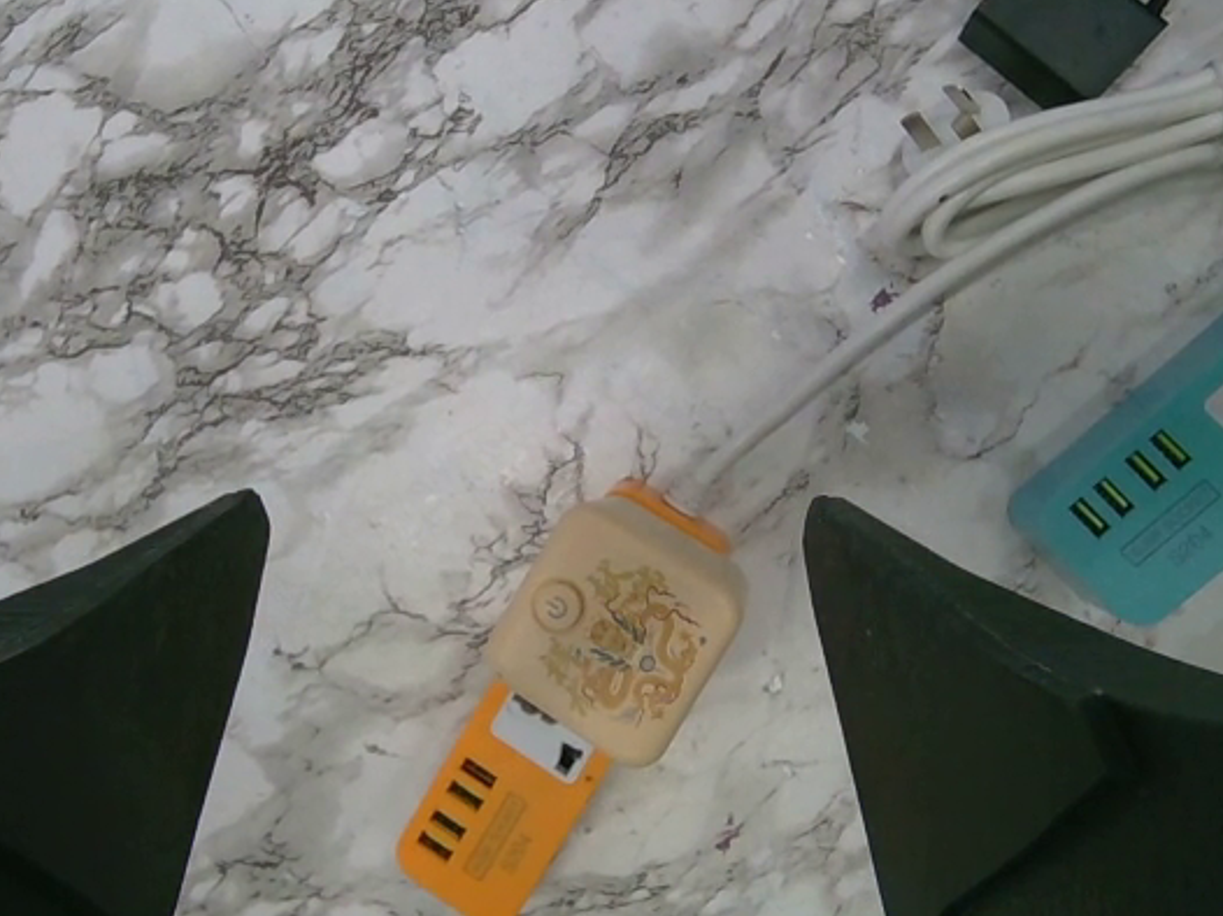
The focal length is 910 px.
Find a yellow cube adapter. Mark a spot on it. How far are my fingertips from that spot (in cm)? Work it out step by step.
Where the fingertips would meet: pixel (533, 513), depth ≈ 14.9 cm
Yellow cube adapter: pixel (605, 647), depth ≈ 24.5 cm
Ahead = object depth - fingertip depth = 24.5 - 14.9 = 9.6 cm
Right of the fingertips ≈ 1.5 cm
Down from the fingertips ≈ 4.8 cm
Straight-line distance = √(ahead² + right² + down²) = √(9.6² + 1.5² + 4.8²) = 10.8 cm
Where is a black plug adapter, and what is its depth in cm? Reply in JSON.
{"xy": [1056, 26], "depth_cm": 28.5}
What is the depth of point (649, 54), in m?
0.336
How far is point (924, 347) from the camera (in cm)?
31.7
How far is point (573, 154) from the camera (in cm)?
34.1
